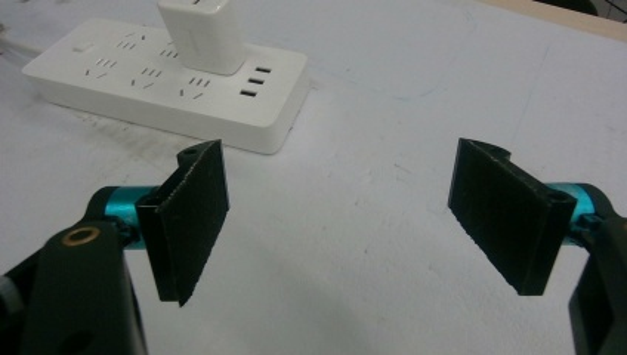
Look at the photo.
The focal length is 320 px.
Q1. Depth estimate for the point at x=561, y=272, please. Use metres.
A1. 0.183 metres.

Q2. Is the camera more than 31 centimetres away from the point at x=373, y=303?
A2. No.

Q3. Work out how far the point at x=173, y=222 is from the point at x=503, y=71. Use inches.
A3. 12.2 inches.

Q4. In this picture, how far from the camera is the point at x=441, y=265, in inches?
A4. 7.4 inches.

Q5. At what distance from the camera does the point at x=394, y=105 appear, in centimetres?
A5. 26.3 centimetres.

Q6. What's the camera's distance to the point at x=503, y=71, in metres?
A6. 0.285 metres.

